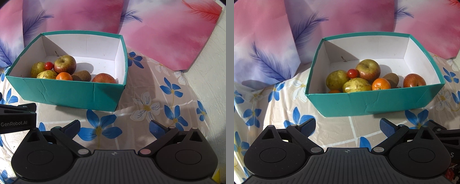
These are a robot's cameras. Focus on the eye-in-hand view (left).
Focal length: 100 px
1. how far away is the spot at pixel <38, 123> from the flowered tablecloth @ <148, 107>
~11.9 in
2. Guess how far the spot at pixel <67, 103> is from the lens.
9.1 in or so.
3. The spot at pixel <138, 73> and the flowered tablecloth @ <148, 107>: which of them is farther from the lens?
The spot at pixel <138, 73> is more distant.
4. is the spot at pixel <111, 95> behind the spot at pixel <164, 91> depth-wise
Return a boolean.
False
